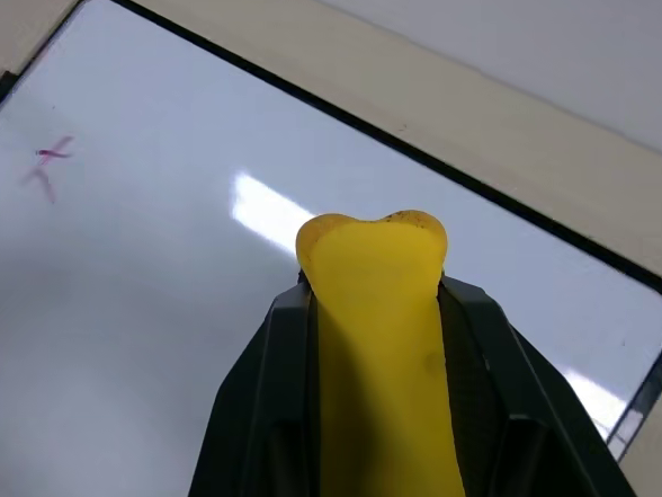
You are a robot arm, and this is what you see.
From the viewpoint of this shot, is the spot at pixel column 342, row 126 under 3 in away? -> no
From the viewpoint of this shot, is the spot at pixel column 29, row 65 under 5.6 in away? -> no
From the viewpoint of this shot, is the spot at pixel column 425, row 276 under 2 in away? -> no
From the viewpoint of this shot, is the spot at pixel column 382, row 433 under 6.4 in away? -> yes
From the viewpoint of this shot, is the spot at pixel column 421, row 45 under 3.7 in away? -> no
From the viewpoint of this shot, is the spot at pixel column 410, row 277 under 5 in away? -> yes
